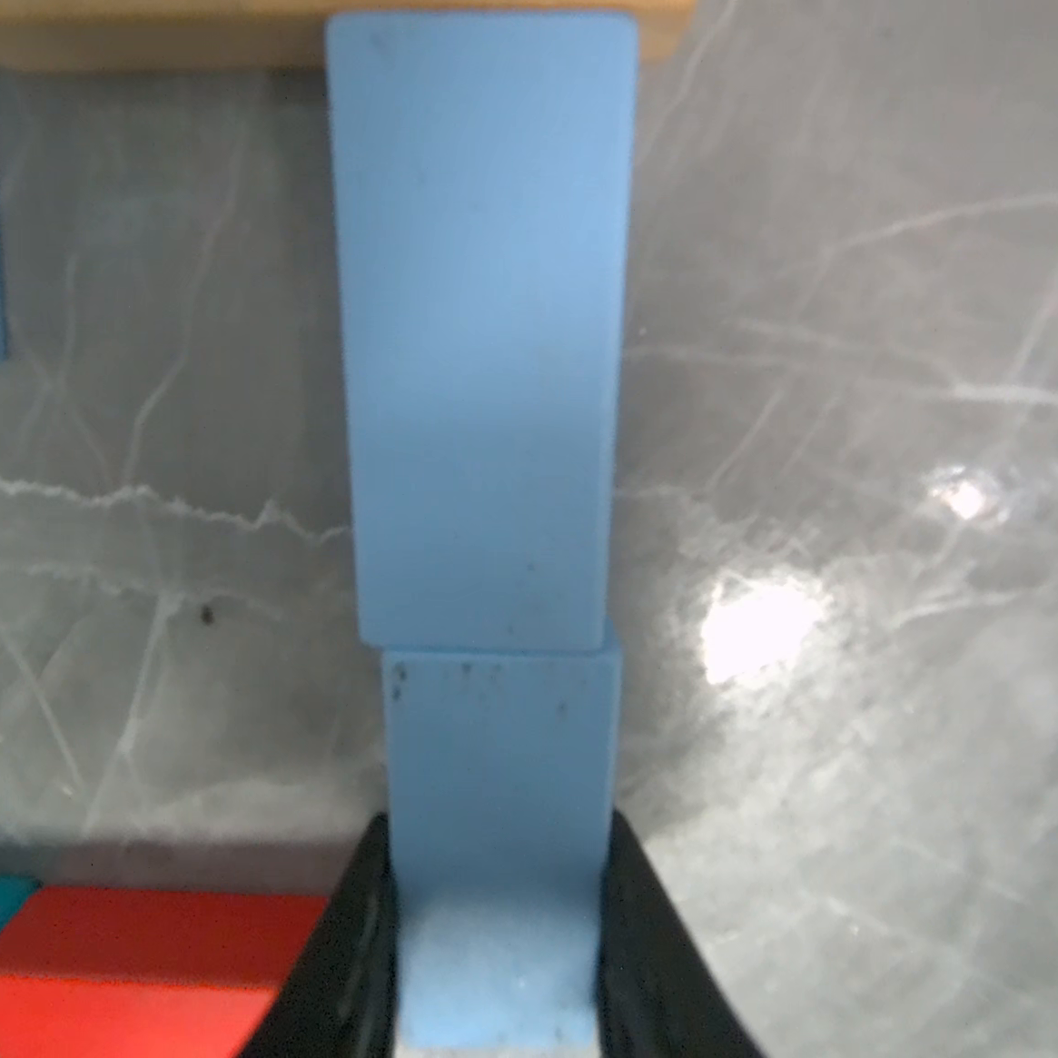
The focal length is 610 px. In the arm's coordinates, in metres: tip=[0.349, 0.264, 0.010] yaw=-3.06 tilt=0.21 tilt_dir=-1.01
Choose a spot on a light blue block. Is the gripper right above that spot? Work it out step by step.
Light blue block: at (501, 770)
Going straight down, the gripper lands at: (496, 858)
Error right in the image ≈ 0.001 m
Error up in the image ≈ 0.025 m
Image right, in the arm's axes = (cos(yaw), sin(yaw)) = (cos(-3.06), sin(-3.06)) = (-0.997, -0.082)
Image up, in the arm's axes = (-sin(yaw), cos(yaw)) = (0.082, -0.997)
Move = error right × image right + error up × image up = 0.001 × (-0.997, -0.082) + 0.025 × (0.082, -0.997) = (0.001, -0.025) m
New position = tip + move = (0.349, 0.264) + (0.001, -0.025) = (0.350, 0.239) m
Length of the move = √(0.001² + (-0.025)²) = 0.025 m
Lined up (within 0.02 m)? 0.025 ≥ 0.02, so no
